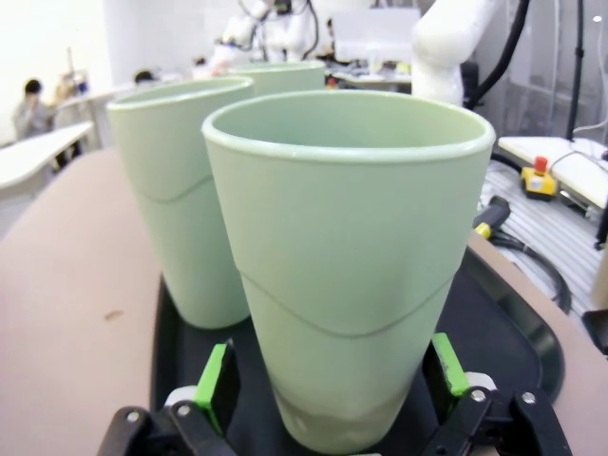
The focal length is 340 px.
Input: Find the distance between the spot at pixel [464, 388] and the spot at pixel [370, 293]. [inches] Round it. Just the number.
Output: 2
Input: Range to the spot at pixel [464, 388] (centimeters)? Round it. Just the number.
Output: 10
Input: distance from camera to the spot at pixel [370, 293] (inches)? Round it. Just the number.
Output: 3
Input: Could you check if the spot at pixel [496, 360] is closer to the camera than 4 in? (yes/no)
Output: No
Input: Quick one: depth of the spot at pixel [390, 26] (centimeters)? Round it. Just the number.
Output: 179
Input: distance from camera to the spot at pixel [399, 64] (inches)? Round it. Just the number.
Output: 77
